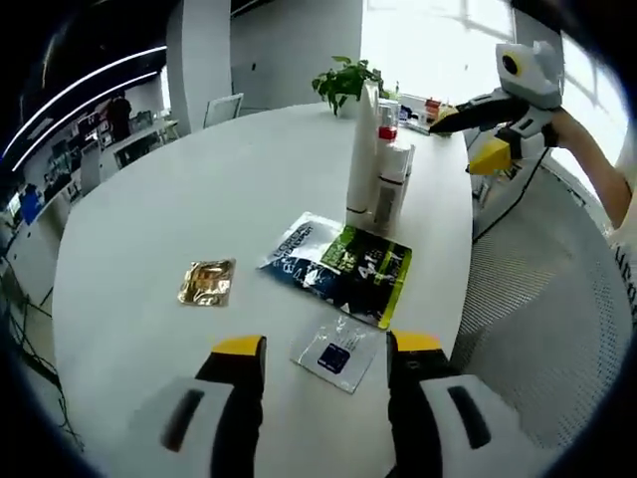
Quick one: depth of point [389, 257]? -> Around 24.6 centimeters.
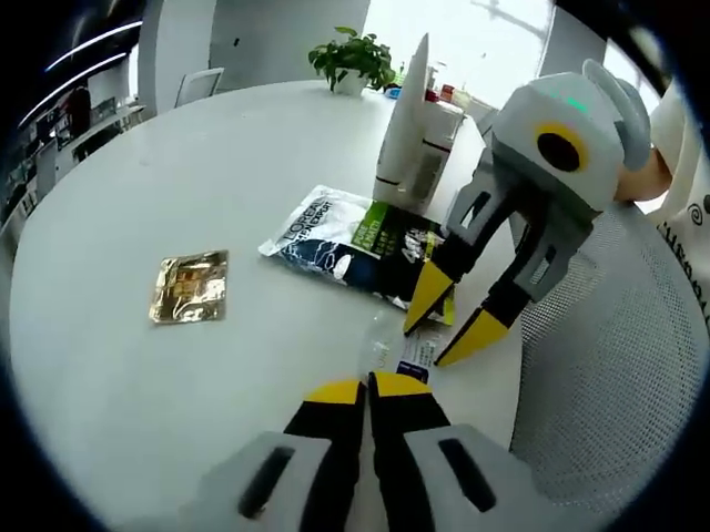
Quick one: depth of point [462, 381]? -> Around 13.4 centimeters.
